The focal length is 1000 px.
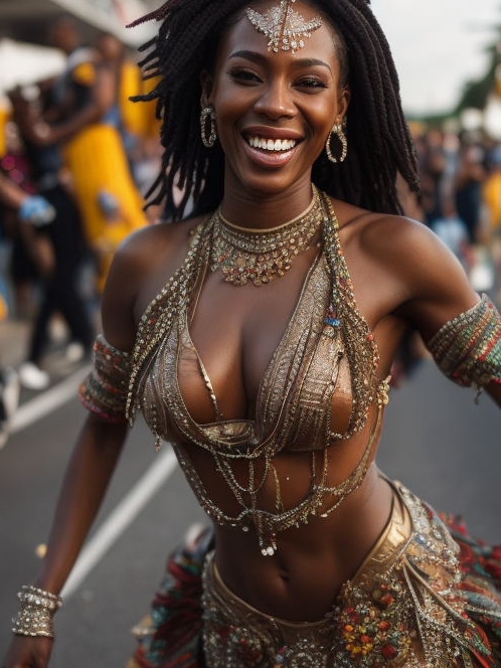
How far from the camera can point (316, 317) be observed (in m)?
2.05

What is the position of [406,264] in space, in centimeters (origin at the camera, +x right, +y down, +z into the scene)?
(33, -15, 212)

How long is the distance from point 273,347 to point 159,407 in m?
0.27

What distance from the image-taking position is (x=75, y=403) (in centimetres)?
784

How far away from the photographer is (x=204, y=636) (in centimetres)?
239

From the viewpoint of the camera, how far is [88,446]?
8.07ft

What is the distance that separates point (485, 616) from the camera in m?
2.20

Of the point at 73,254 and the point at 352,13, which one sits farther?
the point at 73,254

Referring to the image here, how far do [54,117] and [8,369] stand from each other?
2.64 m

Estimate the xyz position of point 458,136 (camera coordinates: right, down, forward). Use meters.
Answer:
(4.67, -4.44, 22.29)

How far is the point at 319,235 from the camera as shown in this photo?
2182mm

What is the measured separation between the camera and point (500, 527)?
4982 millimetres

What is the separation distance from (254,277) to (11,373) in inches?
208

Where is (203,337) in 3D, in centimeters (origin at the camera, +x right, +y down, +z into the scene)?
(-10, 1, 211)

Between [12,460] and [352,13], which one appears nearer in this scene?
[352,13]

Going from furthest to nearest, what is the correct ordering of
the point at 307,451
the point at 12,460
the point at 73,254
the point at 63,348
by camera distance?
the point at 63,348
the point at 73,254
the point at 12,460
the point at 307,451

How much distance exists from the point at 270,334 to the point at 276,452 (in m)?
0.24

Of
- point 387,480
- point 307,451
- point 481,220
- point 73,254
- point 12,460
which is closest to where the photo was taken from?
point 307,451

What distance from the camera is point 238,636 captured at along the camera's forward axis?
2.26 metres

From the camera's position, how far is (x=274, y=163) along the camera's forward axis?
2.06 m

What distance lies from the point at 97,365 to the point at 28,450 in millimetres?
4394

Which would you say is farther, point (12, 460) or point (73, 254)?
point (73, 254)

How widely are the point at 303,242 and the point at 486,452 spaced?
452 centimetres
